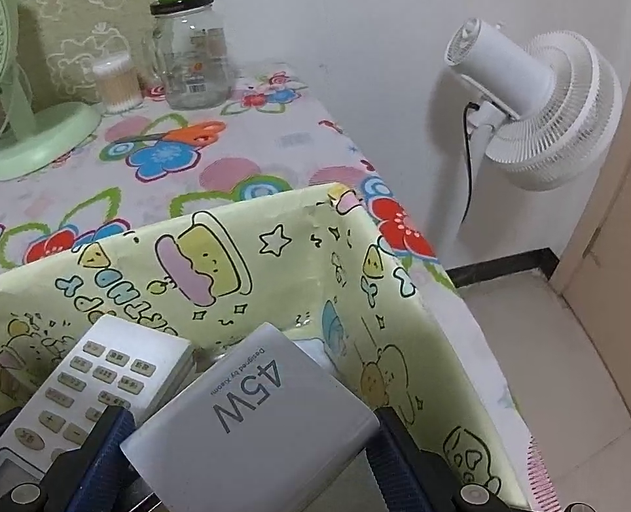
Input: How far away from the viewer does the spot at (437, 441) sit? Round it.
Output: 4 in
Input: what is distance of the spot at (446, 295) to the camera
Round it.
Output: 10 in
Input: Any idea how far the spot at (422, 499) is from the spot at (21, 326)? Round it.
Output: 7 in
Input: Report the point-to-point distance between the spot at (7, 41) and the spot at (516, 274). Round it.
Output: 55 in
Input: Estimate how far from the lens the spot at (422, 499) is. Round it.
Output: 3 in
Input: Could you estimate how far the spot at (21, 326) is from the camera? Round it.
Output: 6 in
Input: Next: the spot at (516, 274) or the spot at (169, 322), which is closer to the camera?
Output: the spot at (169, 322)
